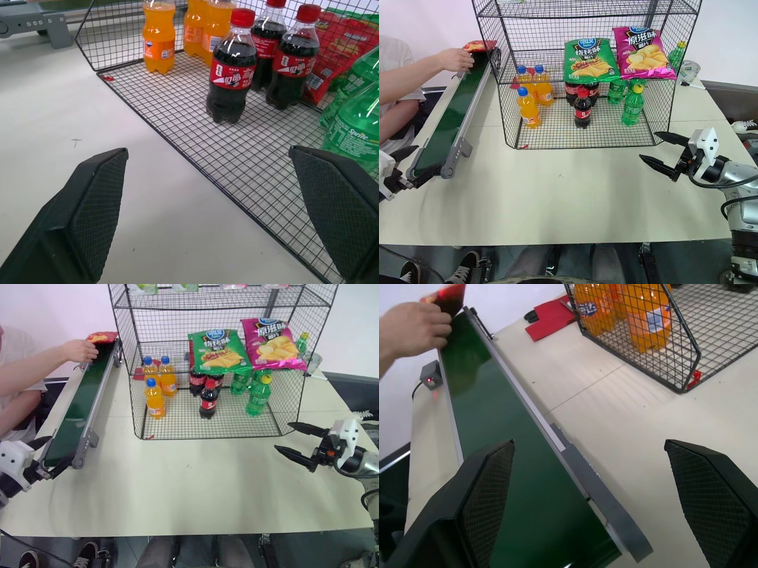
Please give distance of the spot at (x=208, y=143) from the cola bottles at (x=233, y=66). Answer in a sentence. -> Measured in 3D, the distance from the spot at (x=208, y=143) to the cola bottles at (x=233, y=66) is 108 mm.
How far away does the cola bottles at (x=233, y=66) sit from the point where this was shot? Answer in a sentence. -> As far as I can tell, the cola bottles at (x=233, y=66) are 302 mm from the camera.
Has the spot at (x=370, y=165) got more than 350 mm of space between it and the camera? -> No
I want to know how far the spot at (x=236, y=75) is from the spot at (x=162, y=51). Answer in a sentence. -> The spot at (x=162, y=51) lies at a distance from the spot at (x=236, y=75) of about 179 mm.
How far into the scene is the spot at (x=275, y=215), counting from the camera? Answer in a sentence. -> The distance from the camera to the spot at (x=275, y=215) is 252 mm.
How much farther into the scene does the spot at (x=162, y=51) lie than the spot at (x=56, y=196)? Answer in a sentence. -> The depth offset of the spot at (x=162, y=51) relative to the spot at (x=56, y=196) is 360 mm.
